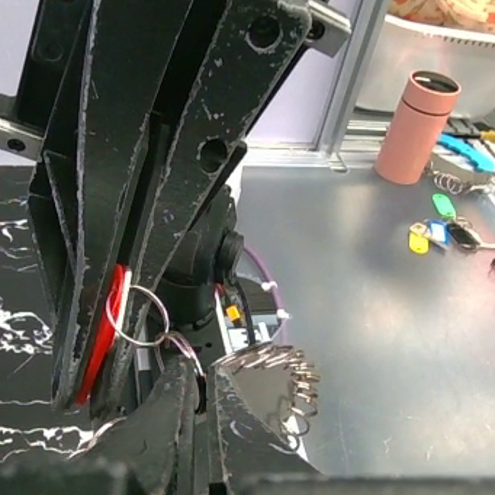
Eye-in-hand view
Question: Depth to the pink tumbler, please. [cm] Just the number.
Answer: 67.9

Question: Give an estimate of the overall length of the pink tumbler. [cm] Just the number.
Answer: 14.2

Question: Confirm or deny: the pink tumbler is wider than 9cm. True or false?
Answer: false

